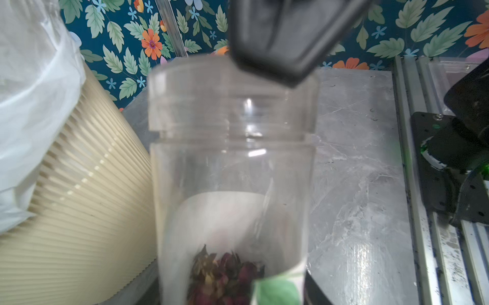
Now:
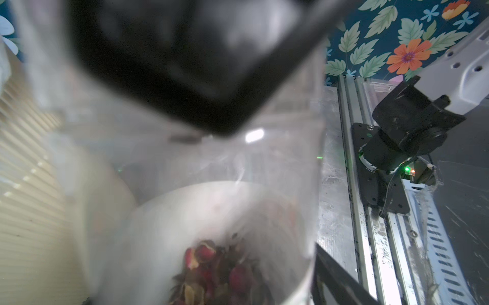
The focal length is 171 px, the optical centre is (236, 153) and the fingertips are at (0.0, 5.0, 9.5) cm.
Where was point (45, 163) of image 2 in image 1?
[109, 155]
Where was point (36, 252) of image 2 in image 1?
[104, 230]
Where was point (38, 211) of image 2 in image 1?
[106, 196]
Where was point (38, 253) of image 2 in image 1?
[106, 231]
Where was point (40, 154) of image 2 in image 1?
[106, 147]
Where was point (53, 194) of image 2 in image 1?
[116, 182]
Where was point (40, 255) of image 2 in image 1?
[107, 233]
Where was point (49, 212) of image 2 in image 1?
[113, 198]
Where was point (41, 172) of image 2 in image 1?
[107, 162]
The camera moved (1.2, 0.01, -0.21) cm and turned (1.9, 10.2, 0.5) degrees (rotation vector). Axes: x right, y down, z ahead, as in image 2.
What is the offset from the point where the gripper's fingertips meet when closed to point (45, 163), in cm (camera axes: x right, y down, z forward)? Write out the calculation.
Match in image 1: (109, 155)
Lens distortion: small, but non-square pixels can throw off triangulation
Depth by eye: about 15.3 cm
Right of the camera = (x - centre x) * depth / focal length = (45 - 236) * 15.3 / 171 = -17.1 cm
Down from the camera = (y - centre y) * depth / focal length = (163 - 153) * 15.3 / 171 = 0.9 cm
From the fingertips = (right, down, depth) - fingertips = (-17.1, 0.9, 15.3) - (0.0, 5.0, 9.5) = (-17.1, -4.1, 5.8) cm
Between the fingers? no
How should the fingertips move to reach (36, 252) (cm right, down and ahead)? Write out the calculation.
Match in image 1: (104, 230)
Lens distortion: small
With the camera's turn undone = (104, 230) rotated by (-1.9, -10.2, -0.5) degrees = (45, 253)
Shift in x = 45 - 36 = 9 px, too small to triangulate
Depth by eye: about 15.6 cm
Right of the camera: about -18.4 cm
Down from the camera: about 8.5 cm
From the fingertips = (right, down, depth) - fingertips = (-18.4, 8.5, 15.6) - (0.0, 5.0, 9.5) = (-18.4, 3.5, 6.1) cm
Between the fingers? no
